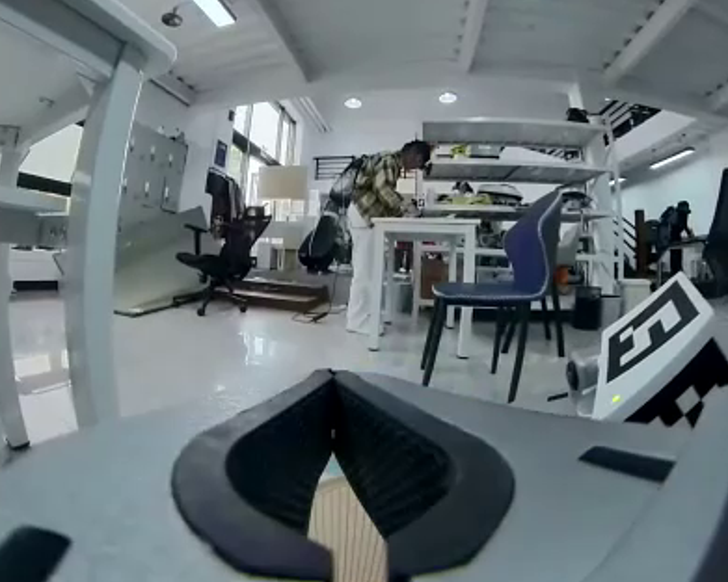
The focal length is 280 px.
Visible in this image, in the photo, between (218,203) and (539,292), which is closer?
(539,292)

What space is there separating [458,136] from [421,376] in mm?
2501

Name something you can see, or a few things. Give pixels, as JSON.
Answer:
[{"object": "bin", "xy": [350, 540]}]

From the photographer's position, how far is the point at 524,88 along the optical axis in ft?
8.907

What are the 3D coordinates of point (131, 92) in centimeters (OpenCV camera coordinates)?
(-26.1, -21.4, 20.0)

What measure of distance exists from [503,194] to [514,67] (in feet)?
5.829

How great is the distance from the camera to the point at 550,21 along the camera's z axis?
1.752m

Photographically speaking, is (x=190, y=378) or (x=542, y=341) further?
(x=542, y=341)

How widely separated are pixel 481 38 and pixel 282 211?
164.90 inches

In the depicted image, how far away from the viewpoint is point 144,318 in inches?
66.13

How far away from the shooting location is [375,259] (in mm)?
1626

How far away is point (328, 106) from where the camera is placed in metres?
5.344

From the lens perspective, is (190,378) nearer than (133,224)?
Yes

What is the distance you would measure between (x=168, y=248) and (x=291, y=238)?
8.003 feet

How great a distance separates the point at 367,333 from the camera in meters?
2.009

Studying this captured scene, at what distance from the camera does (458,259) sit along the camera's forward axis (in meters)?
2.485

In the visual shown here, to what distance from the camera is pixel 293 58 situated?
2328 millimetres

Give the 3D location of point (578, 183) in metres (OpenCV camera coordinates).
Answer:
(2.443, -1.084, 2.655)
